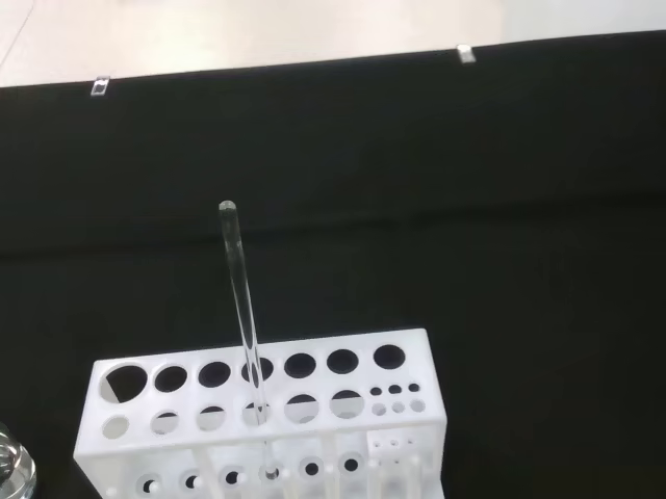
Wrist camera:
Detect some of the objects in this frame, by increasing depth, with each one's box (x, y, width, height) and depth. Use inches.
glass stirring rod: [219, 201, 59, 278], 11.7 in
white test tube rack: [74, 330, 372, 169], 15.5 in
clear glass container: [0, 423, 36, 76], 17.6 in

